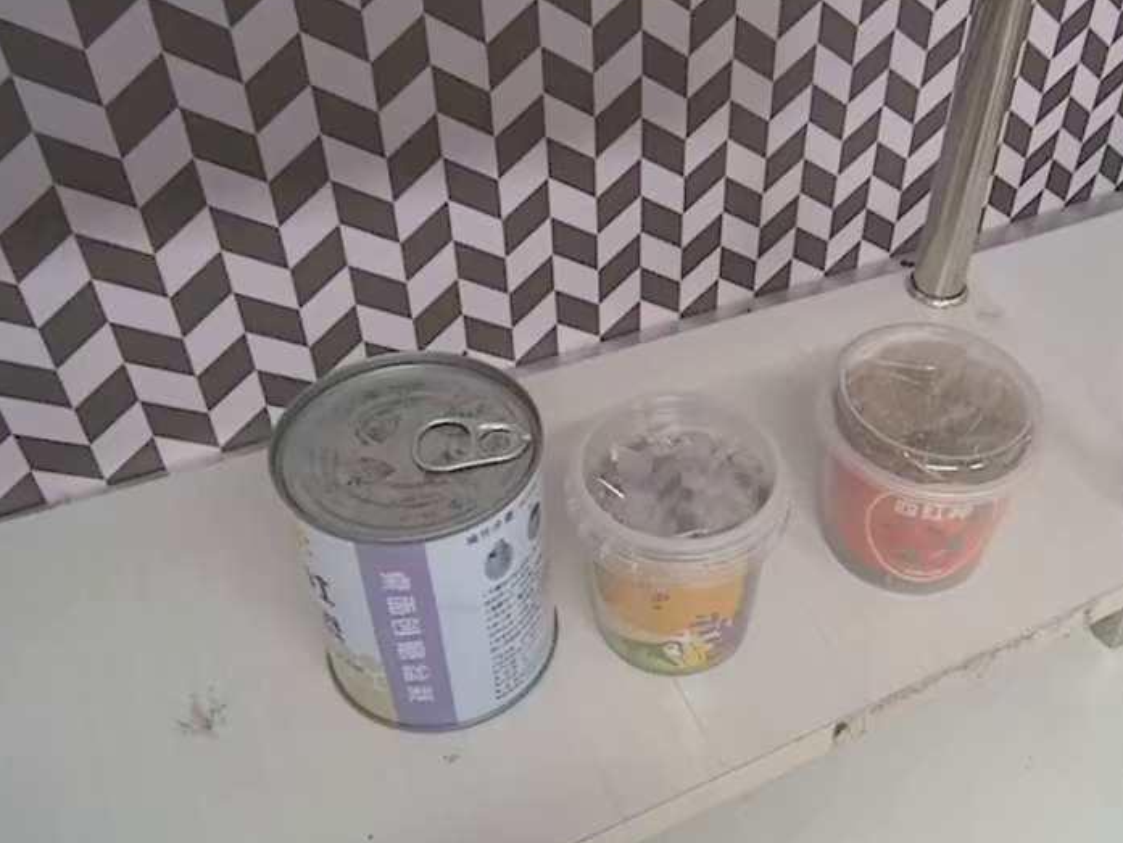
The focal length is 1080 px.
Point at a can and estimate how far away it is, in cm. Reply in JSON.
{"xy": [411, 444], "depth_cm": 30.6}
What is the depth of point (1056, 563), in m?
0.410
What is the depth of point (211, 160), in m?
0.432
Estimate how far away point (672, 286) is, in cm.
59.8
